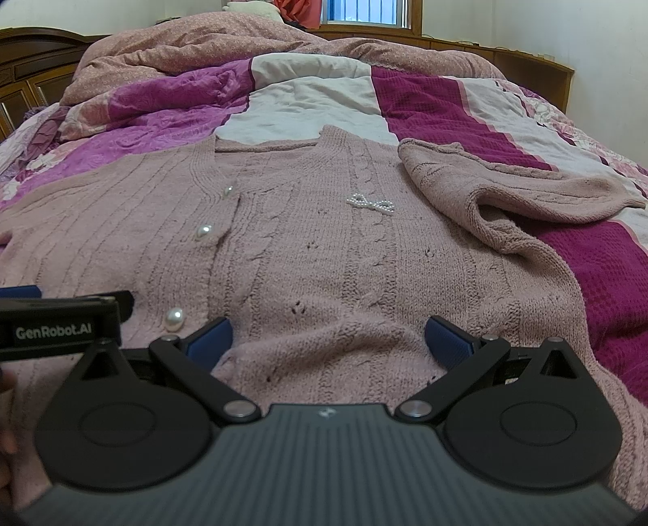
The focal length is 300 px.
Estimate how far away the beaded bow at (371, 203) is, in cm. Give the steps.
Actual size ~ 3.8 cm
Endpoints: (347, 198), (394, 209)
Size in pixels = sqrt((394 - 347)**2 + (209 - 198)**2) = 48 px
Distance from the camera = focal length * actual size / size in pixels = 300 * 3.8 / 48 = 23.8 cm
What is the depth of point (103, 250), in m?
0.186
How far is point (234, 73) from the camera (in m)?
0.626
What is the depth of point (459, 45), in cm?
182.5
